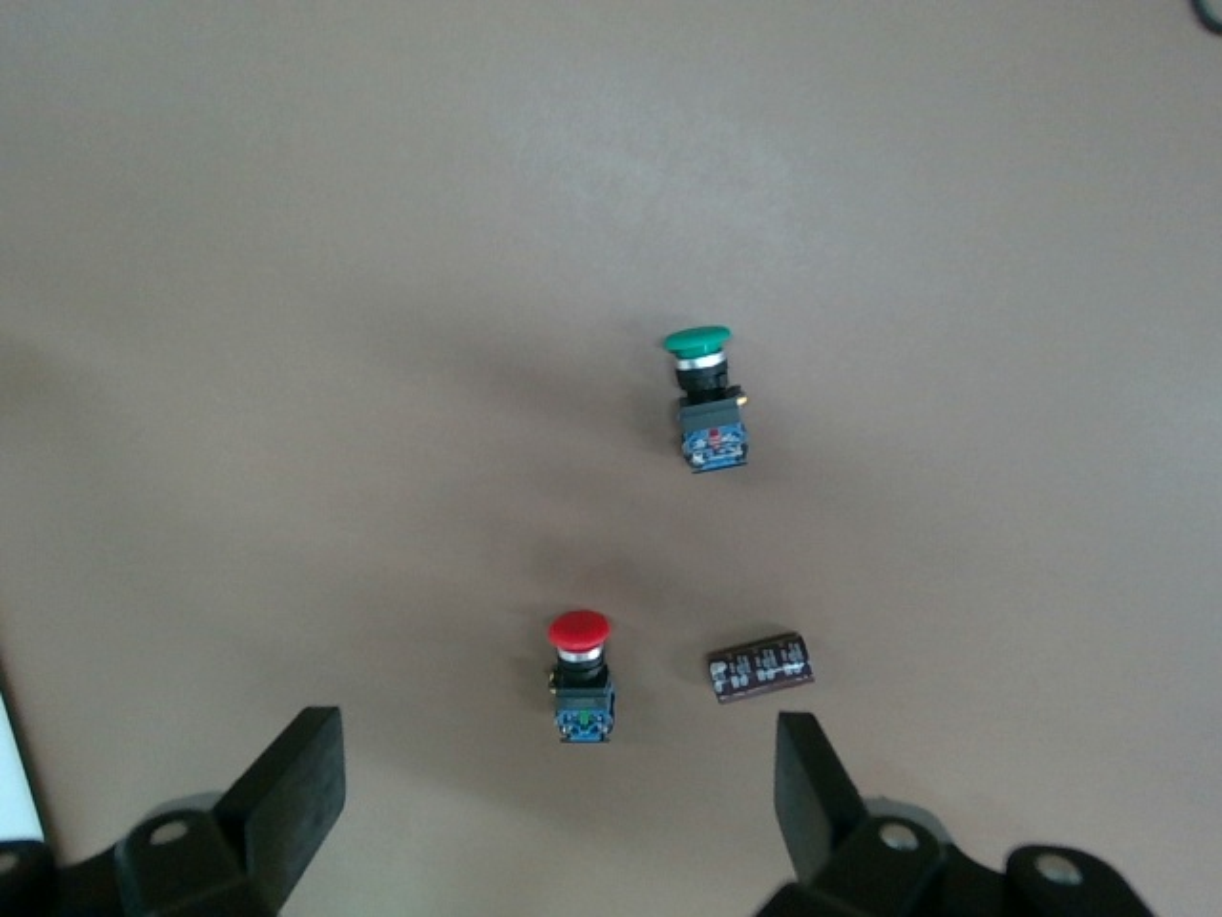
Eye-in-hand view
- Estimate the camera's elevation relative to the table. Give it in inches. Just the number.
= 17
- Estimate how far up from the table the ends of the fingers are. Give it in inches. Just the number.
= 12
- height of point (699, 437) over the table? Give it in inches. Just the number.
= 1
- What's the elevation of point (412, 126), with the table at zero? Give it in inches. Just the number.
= 0
